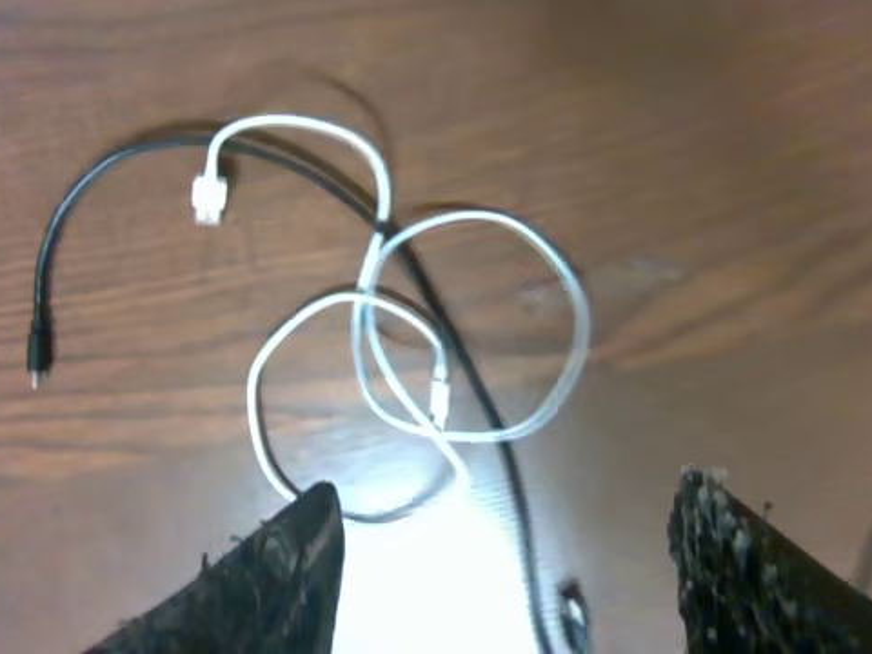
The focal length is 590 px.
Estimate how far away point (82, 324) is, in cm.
29.5
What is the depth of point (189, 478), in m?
0.306
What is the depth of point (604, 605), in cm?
32.2
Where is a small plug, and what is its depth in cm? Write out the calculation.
Pixel: (211, 188)
Endpoints: (208, 177), (208, 224)
Apparent span = 224 - 177 = 47 px
Real span ≈ 2.3 cm
Distance = focal length × real span / apparent span = 590 × 2.3 / 47 = 28.9 cm
